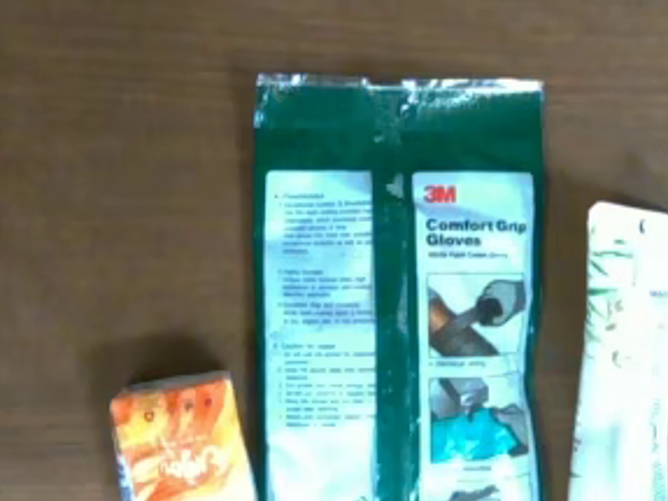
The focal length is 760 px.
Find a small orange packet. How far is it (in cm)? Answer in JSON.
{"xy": [187, 481], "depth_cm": 32.7}
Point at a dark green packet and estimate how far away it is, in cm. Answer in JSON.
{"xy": [399, 201], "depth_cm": 36.1}
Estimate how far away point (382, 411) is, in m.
0.35
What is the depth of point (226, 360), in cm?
35.9
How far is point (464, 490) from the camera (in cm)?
34.6
